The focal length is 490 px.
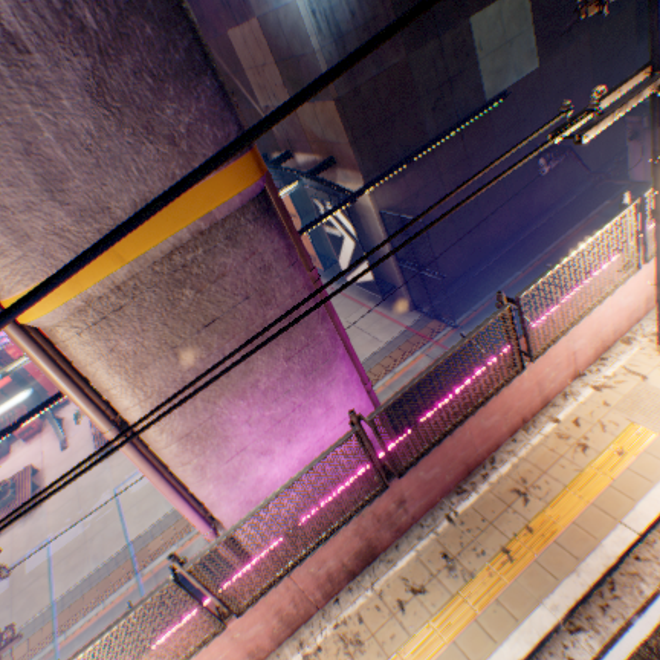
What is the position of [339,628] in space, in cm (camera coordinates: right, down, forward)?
(11, 380, 625)

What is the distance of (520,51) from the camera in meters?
19.3

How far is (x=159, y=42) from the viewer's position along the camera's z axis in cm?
475

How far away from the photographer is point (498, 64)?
18964mm

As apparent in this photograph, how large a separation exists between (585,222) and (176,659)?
2173 cm

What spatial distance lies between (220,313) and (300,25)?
12.7 meters

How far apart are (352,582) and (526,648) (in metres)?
2.19

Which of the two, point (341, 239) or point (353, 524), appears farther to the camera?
point (341, 239)

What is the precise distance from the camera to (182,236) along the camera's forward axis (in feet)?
18.1

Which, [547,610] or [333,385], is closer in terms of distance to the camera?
[547,610]

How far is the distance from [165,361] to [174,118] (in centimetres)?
279

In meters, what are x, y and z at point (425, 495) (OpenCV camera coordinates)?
(1.30, 2.29, 6.83)

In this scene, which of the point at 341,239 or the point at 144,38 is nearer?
the point at 144,38

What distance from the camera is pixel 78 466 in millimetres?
3683

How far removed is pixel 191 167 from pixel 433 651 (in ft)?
20.1

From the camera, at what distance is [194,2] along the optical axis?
64.8 feet

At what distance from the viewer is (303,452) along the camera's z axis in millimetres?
7643

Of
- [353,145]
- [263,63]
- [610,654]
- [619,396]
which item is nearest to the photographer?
[610,654]

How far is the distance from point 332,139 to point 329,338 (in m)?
12.5

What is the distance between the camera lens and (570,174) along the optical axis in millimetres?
23243

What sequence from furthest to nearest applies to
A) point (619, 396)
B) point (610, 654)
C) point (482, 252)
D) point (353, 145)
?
point (482, 252) → point (353, 145) → point (619, 396) → point (610, 654)

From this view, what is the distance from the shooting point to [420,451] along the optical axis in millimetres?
6412

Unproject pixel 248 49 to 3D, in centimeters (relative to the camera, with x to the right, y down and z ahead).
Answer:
(-316, -1072, 1854)
